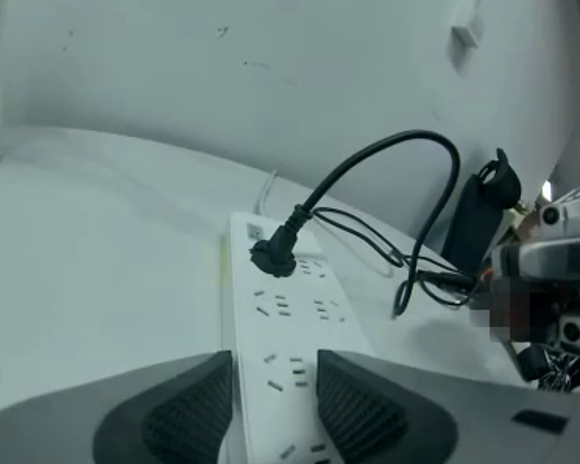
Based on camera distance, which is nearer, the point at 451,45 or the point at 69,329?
the point at 69,329

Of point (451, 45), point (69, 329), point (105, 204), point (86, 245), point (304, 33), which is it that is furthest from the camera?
point (451, 45)

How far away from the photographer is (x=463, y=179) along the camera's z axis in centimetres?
82.8

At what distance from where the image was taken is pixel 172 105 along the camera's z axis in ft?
1.15

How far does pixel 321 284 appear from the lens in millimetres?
149

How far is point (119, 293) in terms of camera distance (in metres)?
0.12

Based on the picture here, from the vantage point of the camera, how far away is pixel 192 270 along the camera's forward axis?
0.17 m

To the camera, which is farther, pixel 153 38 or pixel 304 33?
pixel 304 33

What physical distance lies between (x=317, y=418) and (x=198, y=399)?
5.9cm

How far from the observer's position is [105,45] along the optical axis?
25.2 cm

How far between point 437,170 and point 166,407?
2.952ft

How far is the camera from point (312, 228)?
1.107 feet

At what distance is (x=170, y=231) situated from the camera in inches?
7.62

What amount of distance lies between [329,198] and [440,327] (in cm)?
34.6

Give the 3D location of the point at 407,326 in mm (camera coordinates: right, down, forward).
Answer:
(132, 104, 238)

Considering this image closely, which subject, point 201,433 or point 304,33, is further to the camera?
point 304,33

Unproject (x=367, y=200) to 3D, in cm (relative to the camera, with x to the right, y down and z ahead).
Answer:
(22.5, -9.3, 67.0)

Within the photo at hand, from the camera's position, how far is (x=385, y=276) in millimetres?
318

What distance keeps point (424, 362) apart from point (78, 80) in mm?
611

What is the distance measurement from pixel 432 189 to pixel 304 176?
20.72 inches

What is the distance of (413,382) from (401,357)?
16.1cm

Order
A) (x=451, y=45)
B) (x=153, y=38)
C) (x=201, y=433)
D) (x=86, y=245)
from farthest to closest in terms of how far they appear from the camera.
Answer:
(x=451, y=45)
(x=153, y=38)
(x=86, y=245)
(x=201, y=433)

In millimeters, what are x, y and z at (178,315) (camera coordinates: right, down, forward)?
(-70, 53, 134)
